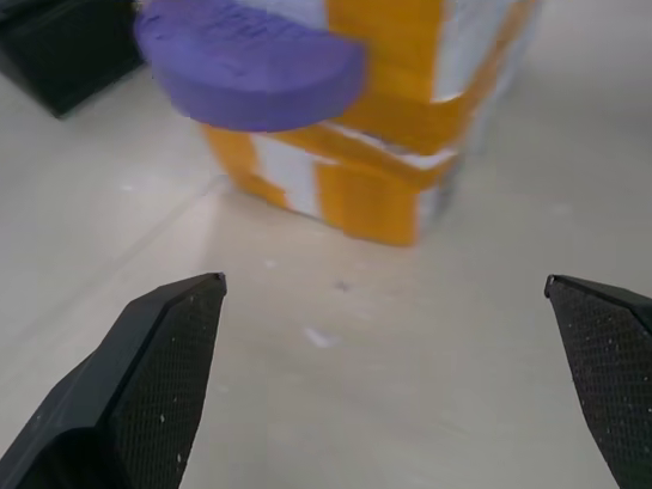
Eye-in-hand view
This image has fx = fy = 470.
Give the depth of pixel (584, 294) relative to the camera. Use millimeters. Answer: About 87 millimeters
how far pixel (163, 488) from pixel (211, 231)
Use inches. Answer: About 10.5 inches
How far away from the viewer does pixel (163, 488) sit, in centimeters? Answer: About 6.9 centimeters
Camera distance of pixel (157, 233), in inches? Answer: About 13.0 inches
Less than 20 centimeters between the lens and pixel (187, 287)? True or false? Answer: True
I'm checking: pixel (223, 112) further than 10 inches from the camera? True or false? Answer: False
